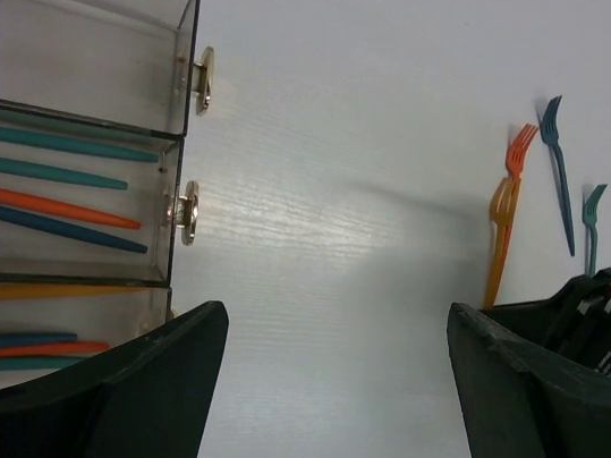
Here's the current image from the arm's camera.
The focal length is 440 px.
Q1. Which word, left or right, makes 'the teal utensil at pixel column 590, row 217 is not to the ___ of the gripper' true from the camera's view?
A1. Left

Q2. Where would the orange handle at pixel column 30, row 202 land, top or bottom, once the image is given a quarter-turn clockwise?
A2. Top

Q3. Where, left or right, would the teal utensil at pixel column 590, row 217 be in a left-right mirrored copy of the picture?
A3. Left

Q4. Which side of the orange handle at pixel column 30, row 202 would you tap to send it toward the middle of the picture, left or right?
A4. Left

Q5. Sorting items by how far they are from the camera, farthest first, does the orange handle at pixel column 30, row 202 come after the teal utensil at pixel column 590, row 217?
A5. Yes

